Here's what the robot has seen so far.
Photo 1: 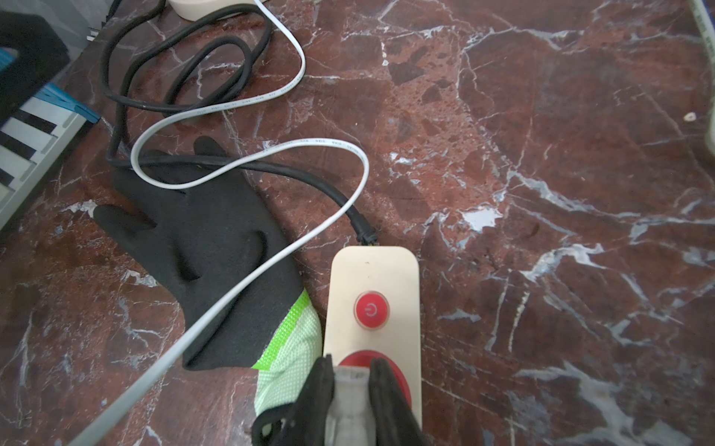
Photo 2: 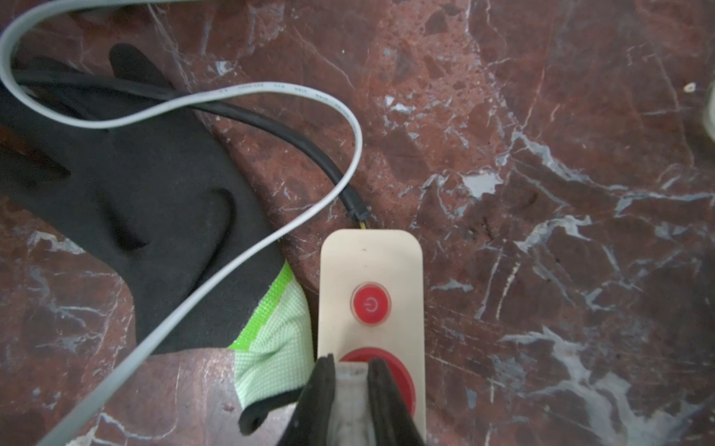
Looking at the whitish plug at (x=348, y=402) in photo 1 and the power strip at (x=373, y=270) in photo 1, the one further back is the power strip.
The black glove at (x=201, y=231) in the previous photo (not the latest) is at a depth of eighteen centimetres.
